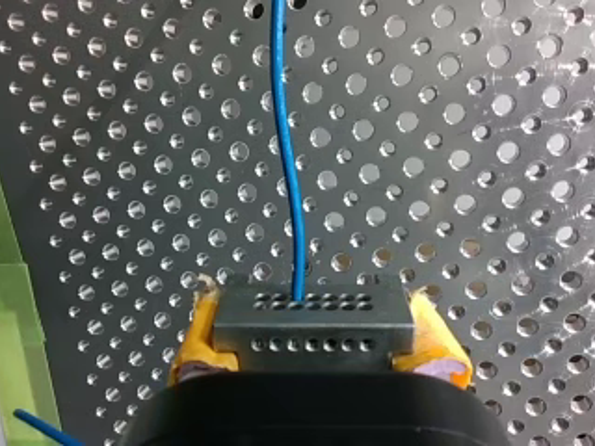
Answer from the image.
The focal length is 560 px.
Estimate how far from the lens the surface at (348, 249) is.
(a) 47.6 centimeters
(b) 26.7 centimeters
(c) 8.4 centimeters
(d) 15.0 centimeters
b

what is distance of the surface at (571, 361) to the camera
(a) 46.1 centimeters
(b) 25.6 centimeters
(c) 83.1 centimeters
b

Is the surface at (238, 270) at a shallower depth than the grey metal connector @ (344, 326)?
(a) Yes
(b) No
b

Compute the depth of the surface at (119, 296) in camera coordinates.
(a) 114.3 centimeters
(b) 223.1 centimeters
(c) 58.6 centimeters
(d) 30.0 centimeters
d

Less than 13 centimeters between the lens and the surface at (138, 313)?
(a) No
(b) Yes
a

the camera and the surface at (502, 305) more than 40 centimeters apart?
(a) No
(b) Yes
a

